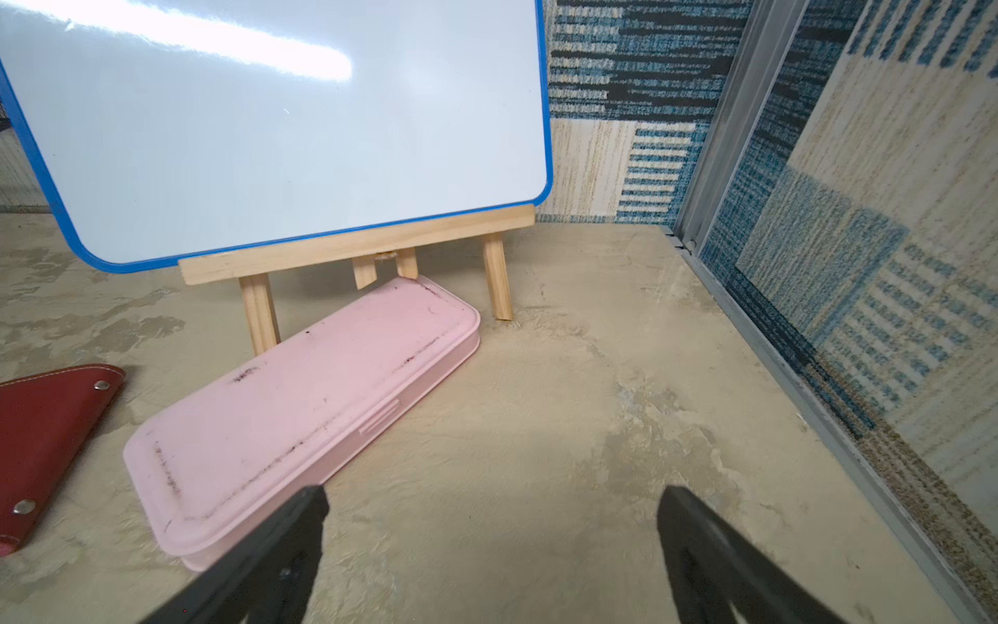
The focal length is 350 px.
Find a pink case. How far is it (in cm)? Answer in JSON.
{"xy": [272, 427], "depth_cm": 19.1}
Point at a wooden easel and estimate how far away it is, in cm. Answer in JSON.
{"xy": [379, 243], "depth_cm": 23.4}
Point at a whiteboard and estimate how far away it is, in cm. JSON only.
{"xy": [216, 124], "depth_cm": 20.0}
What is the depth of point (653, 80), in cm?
39.3
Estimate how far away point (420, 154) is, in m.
0.238
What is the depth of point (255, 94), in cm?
20.3
